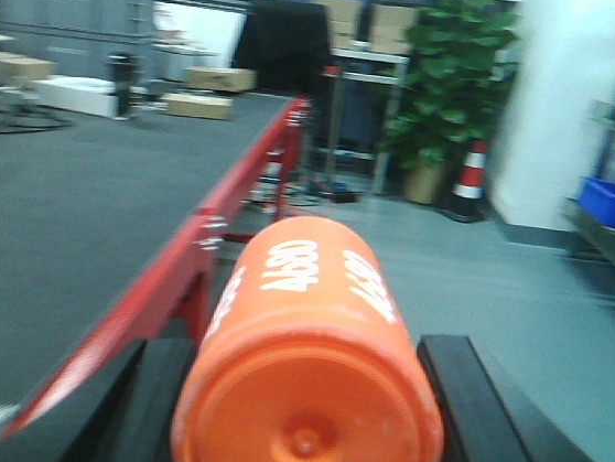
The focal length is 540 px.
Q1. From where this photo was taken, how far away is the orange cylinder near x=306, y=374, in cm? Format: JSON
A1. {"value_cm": 8.8}

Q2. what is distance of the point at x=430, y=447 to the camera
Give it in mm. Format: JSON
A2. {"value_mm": 87}

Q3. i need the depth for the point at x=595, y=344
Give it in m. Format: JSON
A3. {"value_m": 2.312}

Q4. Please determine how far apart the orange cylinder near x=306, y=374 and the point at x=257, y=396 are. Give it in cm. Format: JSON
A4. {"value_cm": 0.9}

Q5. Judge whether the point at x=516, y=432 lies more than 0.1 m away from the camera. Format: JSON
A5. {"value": false}

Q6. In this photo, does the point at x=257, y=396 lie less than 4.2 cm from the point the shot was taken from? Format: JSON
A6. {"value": false}

